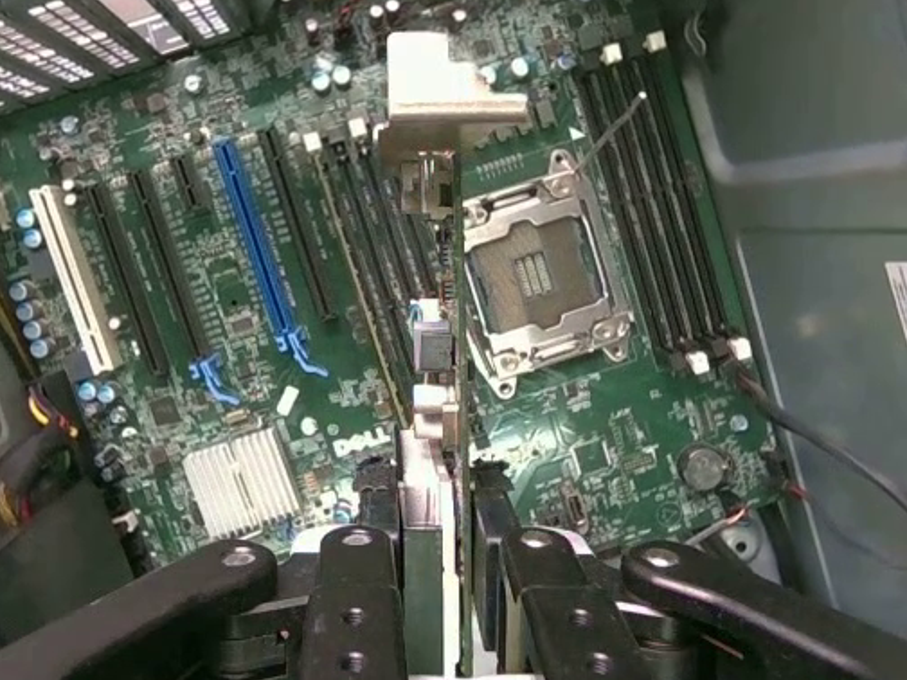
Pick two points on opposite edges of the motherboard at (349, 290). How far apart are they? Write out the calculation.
True size ≈ 30.3 cm
Edges: (73, 377), (702, 181)
Size in the image = √((702 − 73)² + (377 − 181)²) = 659 px
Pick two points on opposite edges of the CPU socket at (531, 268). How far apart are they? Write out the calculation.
True size ≈ 8.3 cm
Edges: (508, 188), (559, 360)
Size in the image = √((559 − 508)² + (360 − 188)²) = 179 px
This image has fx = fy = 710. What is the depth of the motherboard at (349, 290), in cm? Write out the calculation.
Distance from the camera = focal length × true size / size in the image = 710 × 30.3 / 659 = 32.6 cm
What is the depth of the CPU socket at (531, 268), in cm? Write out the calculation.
Distance from the camera = focal length × true size / size in the image = 710 × 8.3 / 179 = 32.9 cm
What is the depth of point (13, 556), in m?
0.238
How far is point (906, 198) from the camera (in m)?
0.215
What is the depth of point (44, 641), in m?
0.085
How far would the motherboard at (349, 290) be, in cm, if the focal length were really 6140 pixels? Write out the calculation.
Distance from the camera = focal length × true size / size in the image = 6140 × 30.3 / 659 = 282.3 cm
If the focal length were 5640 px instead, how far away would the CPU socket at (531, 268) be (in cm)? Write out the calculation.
Distance from the camera = focal length × true size / size in the image = 5640 × 8.3 / 179 = 261.5 cm
